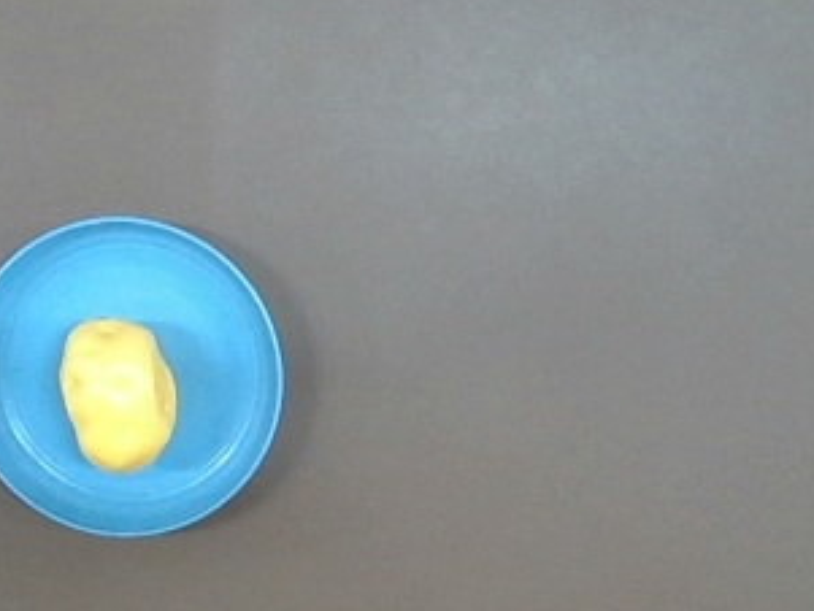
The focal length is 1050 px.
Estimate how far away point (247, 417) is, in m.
0.65
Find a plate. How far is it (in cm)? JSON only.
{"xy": [139, 269], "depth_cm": 64.9}
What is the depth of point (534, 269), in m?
0.65
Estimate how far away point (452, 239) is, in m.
0.65
